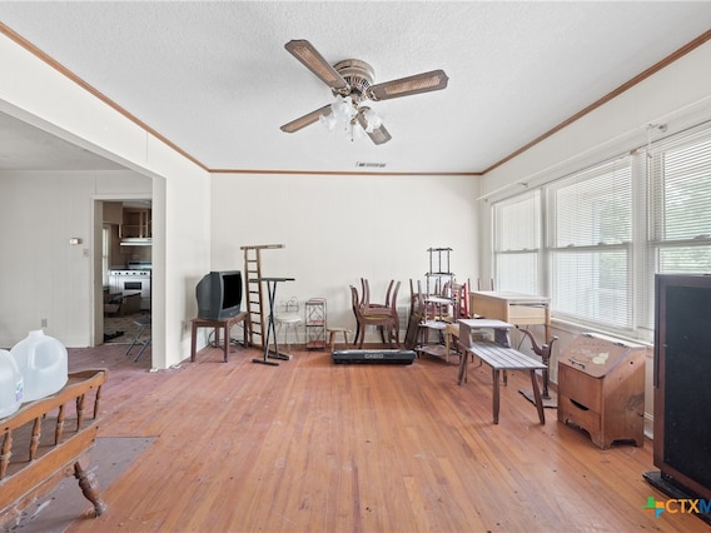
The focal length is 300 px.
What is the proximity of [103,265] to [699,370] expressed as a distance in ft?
20.9

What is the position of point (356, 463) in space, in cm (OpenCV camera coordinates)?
(0, 121, 186)

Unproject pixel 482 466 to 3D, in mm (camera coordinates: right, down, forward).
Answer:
(767, 1212, 1849)

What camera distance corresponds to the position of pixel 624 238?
2.55 meters

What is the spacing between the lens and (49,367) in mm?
1245

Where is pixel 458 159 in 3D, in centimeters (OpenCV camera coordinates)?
(139, -145, 412)

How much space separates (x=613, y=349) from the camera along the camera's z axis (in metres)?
2.16

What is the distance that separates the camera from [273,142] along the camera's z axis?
3.43 meters

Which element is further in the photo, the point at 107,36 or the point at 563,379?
the point at 563,379

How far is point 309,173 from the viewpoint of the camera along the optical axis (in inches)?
182

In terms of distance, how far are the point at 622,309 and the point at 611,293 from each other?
0.55 ft

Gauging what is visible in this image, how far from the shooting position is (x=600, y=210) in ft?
9.17

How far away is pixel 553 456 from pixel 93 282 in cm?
560

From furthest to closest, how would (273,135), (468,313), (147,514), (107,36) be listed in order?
1. (468,313)
2. (273,135)
3. (107,36)
4. (147,514)

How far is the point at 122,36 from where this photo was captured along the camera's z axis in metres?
1.80

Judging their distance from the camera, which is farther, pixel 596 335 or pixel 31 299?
pixel 31 299

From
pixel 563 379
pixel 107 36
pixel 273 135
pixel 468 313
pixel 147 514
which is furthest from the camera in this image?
pixel 468 313

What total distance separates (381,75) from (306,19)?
2.28 ft

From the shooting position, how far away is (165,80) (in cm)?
224

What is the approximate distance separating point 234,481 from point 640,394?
8.67ft

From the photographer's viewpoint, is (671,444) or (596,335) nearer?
(671,444)

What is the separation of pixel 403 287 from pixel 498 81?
3.05 meters

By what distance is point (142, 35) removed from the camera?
179 cm
